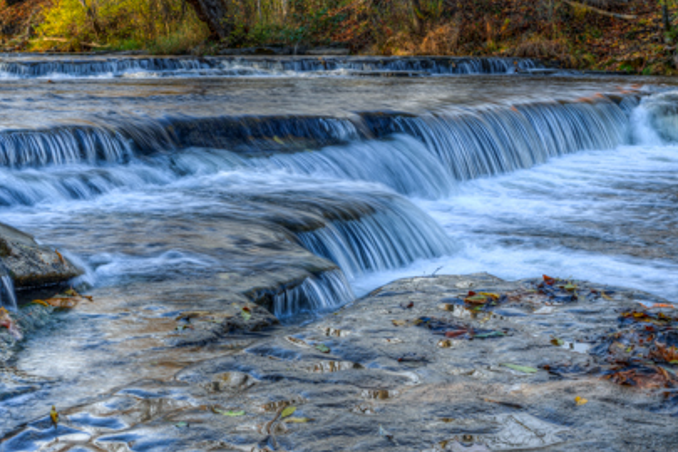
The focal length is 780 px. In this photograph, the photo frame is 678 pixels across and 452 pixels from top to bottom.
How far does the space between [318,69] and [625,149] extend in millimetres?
7441

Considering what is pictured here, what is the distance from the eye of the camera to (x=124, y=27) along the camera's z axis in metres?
21.1

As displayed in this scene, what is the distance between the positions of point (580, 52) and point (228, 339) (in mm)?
17824

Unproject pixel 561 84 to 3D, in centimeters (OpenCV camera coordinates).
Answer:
(432, -277, 1518)

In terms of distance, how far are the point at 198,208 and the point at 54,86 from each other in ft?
26.5

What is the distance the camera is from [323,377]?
10.2 feet

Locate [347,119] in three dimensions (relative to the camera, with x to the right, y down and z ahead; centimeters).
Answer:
(9, -125, 903)

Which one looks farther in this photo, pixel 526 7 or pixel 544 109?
pixel 526 7

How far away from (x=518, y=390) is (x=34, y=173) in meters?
5.28

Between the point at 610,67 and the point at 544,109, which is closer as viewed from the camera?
the point at 544,109

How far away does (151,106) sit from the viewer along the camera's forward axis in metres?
9.92

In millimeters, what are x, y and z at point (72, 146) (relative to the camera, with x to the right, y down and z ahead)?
(-2590, -774, 7378)

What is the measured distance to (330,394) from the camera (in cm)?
294

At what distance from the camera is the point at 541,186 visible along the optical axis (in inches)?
363

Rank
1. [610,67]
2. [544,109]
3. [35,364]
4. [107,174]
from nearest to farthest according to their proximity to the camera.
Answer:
[35,364], [107,174], [544,109], [610,67]

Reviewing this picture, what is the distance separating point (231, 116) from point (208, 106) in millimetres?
1368

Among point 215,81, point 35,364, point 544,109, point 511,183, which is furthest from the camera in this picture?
point 215,81

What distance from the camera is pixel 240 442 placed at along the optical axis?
8.36 feet

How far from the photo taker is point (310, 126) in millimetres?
8817

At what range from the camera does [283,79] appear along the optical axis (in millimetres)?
15155

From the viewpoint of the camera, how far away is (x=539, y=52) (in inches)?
763

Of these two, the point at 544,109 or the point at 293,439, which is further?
the point at 544,109

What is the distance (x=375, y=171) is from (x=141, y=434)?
596cm
